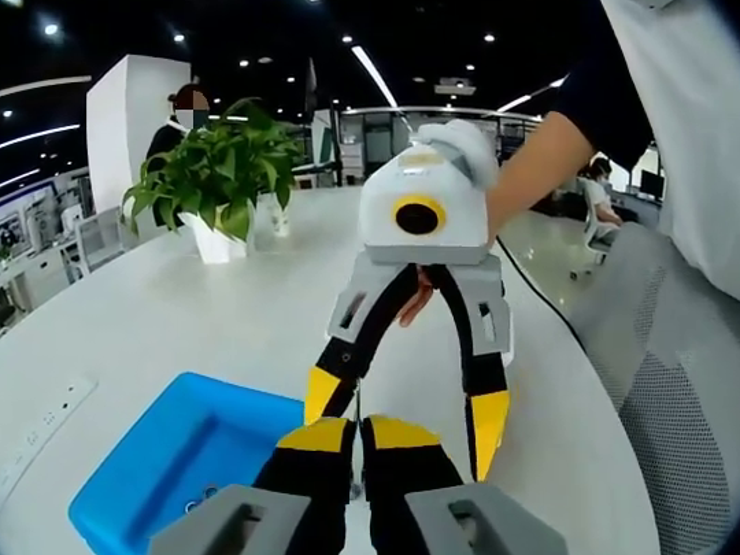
the surface at 155,365 range from camera (inches): 10.4
less depth (the surface at 488,265 vs the surface at 356,47): surface at 488,265
point-to-point distance the surface at 155,365–the surface at 215,247 (inches): 13.5
distance camera to the surface at 557,298 (inches): 81.7
